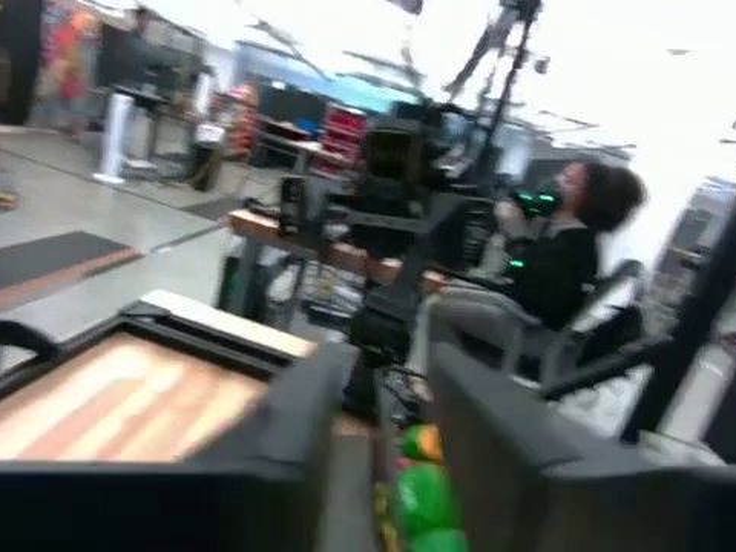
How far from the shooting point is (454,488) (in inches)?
3.44

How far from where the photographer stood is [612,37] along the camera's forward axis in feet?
14.706

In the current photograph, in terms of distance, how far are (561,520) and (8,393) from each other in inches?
24.18

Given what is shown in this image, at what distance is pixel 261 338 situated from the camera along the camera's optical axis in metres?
0.805

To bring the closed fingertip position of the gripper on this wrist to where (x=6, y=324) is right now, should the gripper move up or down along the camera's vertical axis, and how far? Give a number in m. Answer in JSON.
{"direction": "down", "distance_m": 0.036}

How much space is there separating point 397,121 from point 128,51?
5816mm

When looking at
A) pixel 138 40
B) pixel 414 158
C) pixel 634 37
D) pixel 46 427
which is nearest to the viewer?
pixel 414 158

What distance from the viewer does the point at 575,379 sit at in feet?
2.151

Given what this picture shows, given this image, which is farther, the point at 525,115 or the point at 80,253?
the point at 525,115

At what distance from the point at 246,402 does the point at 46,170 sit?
5.416 metres

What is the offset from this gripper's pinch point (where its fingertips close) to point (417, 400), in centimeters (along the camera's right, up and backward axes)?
(6.4, -15.7, -59.5)

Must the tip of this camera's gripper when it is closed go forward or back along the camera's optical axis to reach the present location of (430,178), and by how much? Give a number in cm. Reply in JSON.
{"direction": "forward", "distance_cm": 31.7}

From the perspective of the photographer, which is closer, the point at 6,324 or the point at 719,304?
the point at 6,324

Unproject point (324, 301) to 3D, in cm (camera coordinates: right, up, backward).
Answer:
(-25.3, -14.5, -282.7)

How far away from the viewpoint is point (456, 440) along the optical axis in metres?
0.086

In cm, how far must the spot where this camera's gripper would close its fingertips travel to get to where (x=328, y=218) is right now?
32.6

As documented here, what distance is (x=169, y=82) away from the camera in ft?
17.182

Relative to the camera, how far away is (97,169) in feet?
17.516

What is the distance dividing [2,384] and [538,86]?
5.105m

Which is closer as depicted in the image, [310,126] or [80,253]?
[80,253]

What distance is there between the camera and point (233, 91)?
5309 millimetres

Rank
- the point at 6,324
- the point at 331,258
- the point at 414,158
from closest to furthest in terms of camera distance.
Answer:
1. the point at 414,158
2. the point at 6,324
3. the point at 331,258

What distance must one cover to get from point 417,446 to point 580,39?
5010 millimetres

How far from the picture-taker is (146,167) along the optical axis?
5491mm

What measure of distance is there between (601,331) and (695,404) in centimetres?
192.4

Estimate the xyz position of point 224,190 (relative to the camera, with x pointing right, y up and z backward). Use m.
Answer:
(-1.664, 0.983, -5.680)

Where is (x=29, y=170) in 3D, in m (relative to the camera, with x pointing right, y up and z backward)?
(-3.316, 1.030, -4.685)
